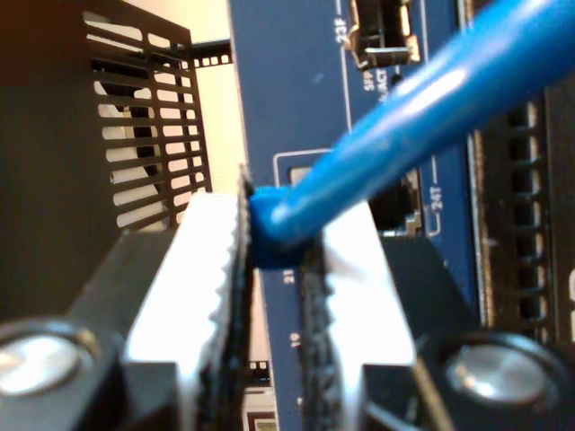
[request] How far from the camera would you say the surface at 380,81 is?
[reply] around 10.7 centimeters
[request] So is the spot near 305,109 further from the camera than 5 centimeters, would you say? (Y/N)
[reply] Y
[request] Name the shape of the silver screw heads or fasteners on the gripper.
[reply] Round
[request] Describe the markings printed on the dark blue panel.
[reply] White lines, numbers and letters
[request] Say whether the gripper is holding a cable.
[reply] Yes, it is
